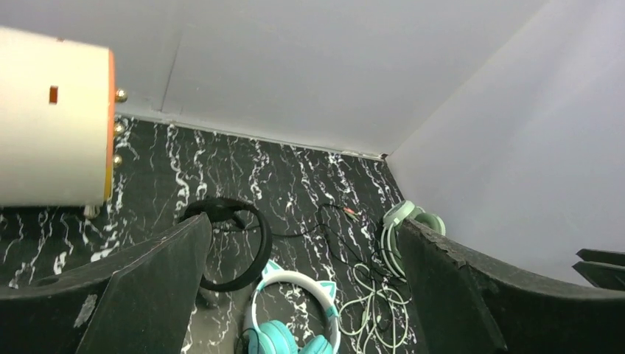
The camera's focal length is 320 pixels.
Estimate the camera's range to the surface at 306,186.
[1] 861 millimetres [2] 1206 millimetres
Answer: 1
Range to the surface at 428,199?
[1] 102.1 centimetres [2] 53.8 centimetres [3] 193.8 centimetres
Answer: 1
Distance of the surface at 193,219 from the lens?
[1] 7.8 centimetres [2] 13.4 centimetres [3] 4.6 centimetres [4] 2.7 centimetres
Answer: 2
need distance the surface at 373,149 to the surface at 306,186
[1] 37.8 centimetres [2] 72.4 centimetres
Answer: 1
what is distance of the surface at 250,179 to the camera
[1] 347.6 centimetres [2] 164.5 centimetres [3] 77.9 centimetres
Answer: 3
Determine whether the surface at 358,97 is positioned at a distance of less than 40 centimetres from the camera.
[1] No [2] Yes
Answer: 1
